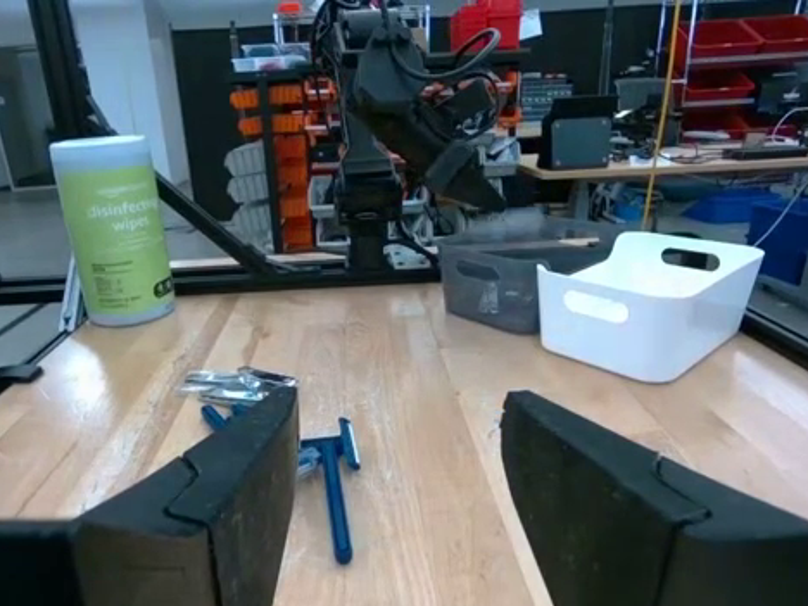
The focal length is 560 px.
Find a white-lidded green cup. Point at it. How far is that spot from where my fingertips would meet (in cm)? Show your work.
Where the fingertips would meet: at (395, 408), depth ≈ 10.9 cm
White-lidded green cup: at (101, 164), depth ≈ 58.8 cm
Forward = object depth - fingertip depth = 58.8 - 10.9 = 47.9 cm
Right of the fingertips ≈ -26.4 cm
Down from the fingertips ≈ -17.5 cm
Distance = sqrt(forward^2 + right^2 + down^2) = sqrt(47.9^2 + (-26.4)^2 + (-17.5)^2) = 57.4 cm
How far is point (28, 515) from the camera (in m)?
0.360
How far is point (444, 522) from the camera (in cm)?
33.5
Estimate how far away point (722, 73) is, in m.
3.550
